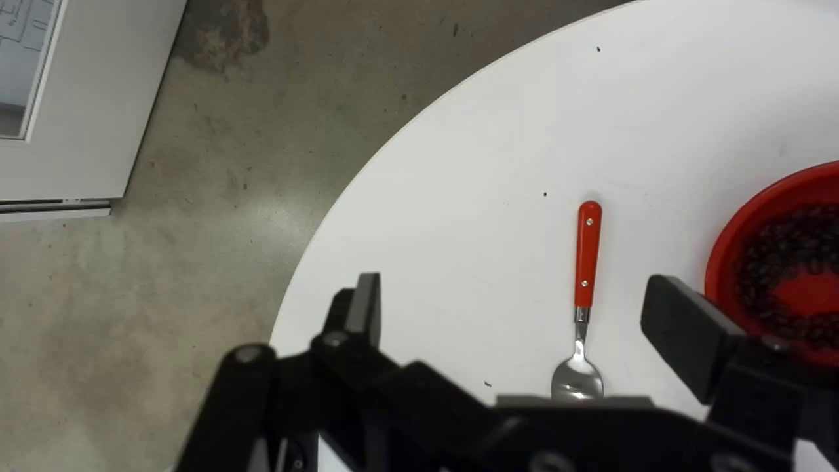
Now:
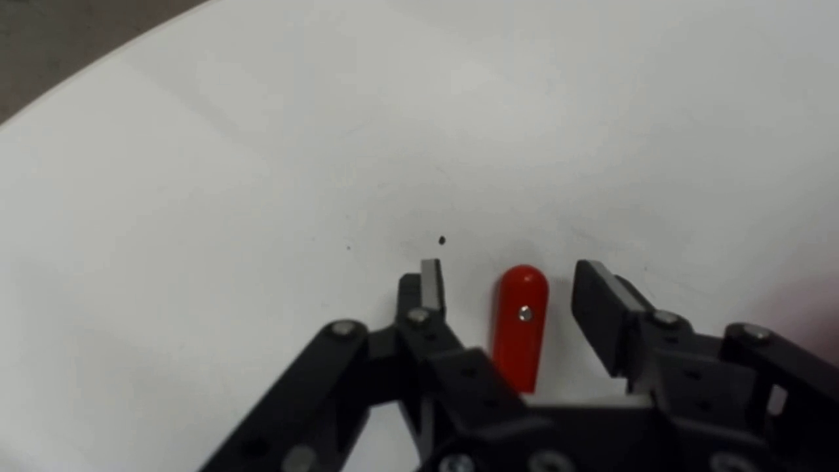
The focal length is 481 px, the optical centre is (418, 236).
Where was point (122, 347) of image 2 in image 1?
[423, 255]
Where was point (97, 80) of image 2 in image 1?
[394, 148]
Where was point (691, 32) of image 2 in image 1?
[667, 70]
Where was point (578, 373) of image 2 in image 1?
[622, 246]
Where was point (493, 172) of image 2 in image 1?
[570, 159]
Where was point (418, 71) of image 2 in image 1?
[529, 118]
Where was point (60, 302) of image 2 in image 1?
[397, 241]
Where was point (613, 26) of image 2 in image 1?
[624, 76]
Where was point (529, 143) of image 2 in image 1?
[586, 143]
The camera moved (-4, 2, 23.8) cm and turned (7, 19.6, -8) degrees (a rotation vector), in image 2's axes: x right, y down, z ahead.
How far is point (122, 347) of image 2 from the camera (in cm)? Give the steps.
Same point in image 1: (423, 255)
Lens distortion: small
Corrected for the turn = (423, 255) rotated by (-7, -19.6, 8) degrees = (244, 306)
Disparity in x = 244 − 122 = 122 px
Pixels from centre = 244 − 418 = -174 px
Depth = (focal length × move right − pixels from centre × move ahead) / disparity = (481 × (-4) − (-174) × 23.8) / 122 = (-1924 − (-4141.2)) / 122 = 2217.2 / 122 = 18.2 cm
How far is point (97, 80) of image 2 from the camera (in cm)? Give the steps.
Same point in image 1: (394, 148)
Lens distortion: small
Corrected for the turn = (394, 148) rotated by (-7, -19.6, 8) degrees = (231, 189)
Disparity in x = 231 − 97 = 134 px
Pixels from centre = 231 − 418 = -187 px
Depth = (focal length × move right − pixels from centre × move ahead) / disparity = (481 × (-4) − (-187) × 23.8) / 134 = (-1924 − (-4450.6)) / 134 = 2526.6 / 134 = 18.9 cm
